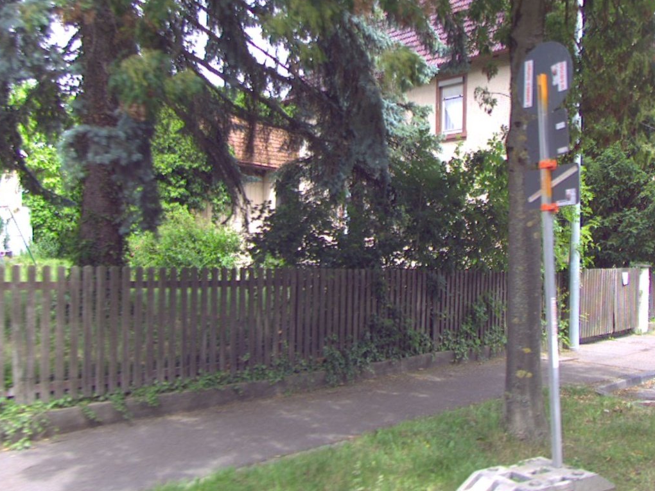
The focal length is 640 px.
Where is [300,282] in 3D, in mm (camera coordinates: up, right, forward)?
(-390, -289, 6885)

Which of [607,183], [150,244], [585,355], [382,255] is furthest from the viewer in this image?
[150,244]

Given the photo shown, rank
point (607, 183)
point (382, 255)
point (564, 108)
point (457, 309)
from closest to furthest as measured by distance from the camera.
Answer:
point (564, 108) → point (382, 255) → point (457, 309) → point (607, 183)

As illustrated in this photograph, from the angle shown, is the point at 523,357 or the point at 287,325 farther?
the point at 523,357

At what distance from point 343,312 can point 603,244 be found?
9.99 meters

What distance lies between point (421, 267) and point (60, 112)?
4814 mm

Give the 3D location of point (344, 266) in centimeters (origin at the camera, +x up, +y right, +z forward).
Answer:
(-24, 20, 745)

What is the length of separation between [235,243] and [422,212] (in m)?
2.46

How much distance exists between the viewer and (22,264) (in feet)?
15.9

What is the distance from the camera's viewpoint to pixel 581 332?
11.4 metres

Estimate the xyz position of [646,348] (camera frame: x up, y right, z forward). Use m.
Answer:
(-1.81, 5.82, 11.75)

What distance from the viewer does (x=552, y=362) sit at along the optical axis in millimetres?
9311

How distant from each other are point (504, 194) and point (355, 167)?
239 cm

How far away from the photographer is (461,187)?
8296 mm

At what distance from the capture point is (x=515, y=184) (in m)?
9.44

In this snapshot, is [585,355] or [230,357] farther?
[585,355]

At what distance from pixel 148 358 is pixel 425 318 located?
426cm

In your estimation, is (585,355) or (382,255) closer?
(382,255)

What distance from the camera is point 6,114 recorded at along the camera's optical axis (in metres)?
9.70

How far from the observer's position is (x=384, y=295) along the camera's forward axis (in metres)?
8.15

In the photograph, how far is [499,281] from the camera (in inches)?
392

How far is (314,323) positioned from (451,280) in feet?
8.95

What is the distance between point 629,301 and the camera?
13743 mm
